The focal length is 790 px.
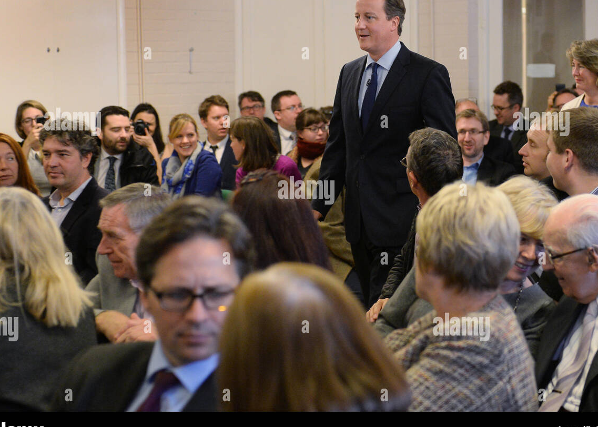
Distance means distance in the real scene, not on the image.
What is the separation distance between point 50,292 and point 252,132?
2.67 meters

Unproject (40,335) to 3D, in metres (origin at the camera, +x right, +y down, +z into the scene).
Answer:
(-0.67, 0.31, 2.03)

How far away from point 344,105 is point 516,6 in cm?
395

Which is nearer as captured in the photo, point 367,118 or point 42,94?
point 367,118

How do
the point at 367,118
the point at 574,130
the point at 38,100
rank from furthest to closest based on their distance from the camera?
1. the point at 38,100
2. the point at 367,118
3. the point at 574,130

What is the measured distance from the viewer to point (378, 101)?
3459 mm

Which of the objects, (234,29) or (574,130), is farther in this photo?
(234,29)

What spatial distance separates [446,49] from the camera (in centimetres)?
685

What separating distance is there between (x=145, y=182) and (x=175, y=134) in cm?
38

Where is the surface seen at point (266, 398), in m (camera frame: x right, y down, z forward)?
(-0.05, 0.26, 1.09)

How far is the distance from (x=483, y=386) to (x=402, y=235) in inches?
73.1

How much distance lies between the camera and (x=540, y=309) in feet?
7.85

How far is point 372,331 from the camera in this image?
3.76 ft

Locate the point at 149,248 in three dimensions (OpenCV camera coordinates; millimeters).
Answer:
(-281, 67, 1483)

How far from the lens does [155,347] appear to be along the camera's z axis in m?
1.48

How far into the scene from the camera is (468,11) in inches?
268

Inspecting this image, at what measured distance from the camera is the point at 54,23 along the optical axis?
6412 mm

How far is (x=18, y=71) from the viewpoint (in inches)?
246

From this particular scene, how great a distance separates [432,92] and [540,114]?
3.63 m

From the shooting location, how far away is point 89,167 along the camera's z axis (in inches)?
147

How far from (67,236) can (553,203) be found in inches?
74.4

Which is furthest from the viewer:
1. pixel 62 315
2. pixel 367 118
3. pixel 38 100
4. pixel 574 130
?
pixel 38 100

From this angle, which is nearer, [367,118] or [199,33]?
[367,118]
